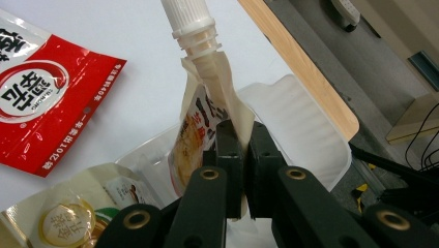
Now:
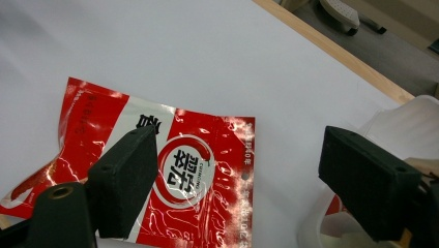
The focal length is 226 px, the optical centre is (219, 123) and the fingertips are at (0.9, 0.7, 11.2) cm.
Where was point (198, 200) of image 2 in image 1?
[28, 119]
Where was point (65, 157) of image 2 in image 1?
out of view
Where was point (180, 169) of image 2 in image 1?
[23, 89]
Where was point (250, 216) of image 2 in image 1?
[70, 143]
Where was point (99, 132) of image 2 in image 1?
out of view
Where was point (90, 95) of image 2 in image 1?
out of view
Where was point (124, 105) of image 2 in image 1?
out of view
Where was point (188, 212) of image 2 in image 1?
[11, 127]
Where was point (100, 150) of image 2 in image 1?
out of view
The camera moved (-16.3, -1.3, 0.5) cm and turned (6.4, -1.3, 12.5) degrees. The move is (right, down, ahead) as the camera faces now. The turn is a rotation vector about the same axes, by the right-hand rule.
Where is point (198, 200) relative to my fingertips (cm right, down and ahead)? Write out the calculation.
Match in image 1: (28, 119)
Lens distortion: small
Corrected for the turn = (28, 119) rotated by (-6.4, 1.3, -12.5) degrees = (40, 185)
Shift in x = 40 - 198 = -158 px
Pixels from centre = 40 - 219 = -179 px
Depth = (focal length * move right - pixels from centre * move ahead) / shift = (226 * (-16.3) - (-179) * 0.5) / (-158) = (-3683.8 - (-89.5)) / (-158) = -3594.3 / (-158) = 22.7 cm
Right of the camera = (x - centre x) * depth / focal length = (198 - 219) * 22.7 / 226 = -2.1 cm
Down from the camera = (y - centre y) * depth / focal length = (200 - 123) * 22.7 / 226 = 7.7 cm
Offset = (right, down, depth) - fingertips = (-2.1, 7.7, 22.7) - (0.9, 0.7, 11.2) = (-3.0, 7.0, 11.5) cm
Would the fingertips close on that exact spot? no
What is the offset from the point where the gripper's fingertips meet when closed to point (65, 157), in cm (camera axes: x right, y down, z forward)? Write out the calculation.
Match in image 1: out of view, so can't triangulate
Estimated depth: about 20.4 cm
Right of the camera = (x - centre x) * depth / focal length = (65 - 219) * 20.4 / 226 = -13.9 cm
Down from the camera = (y - centre y) * depth / focal length = (157 - 123) * 20.4 / 226 = 3.1 cm
Offset = (right, down, depth) - fingertips = (-13.9, 3.1, 20.4) - (0.9, 0.7, 11.2) = (-14.8, 2.4, 9.2) cm
Would the fingertips close on that exact spot? no
